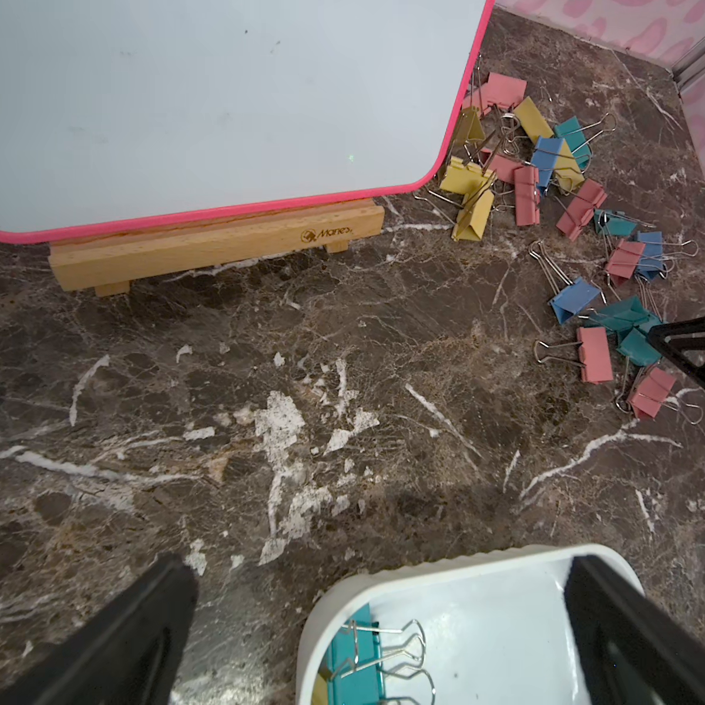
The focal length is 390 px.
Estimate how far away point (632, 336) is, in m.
0.407
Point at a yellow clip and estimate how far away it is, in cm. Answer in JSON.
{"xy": [536, 126], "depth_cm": 42.3}
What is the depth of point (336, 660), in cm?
22.9
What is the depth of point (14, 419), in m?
0.219
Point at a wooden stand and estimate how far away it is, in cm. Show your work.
Pixel: (101, 262)
Edges: (53, 272), (382, 226)
Size in the image = sqrt((382 - 53)^2 + (272 - 226)^2) = 332 px
Real size ≈ 18.7 cm
Distance = focal length * real size / size in the image = 390 * 18.7 / 332 = 22.0 cm
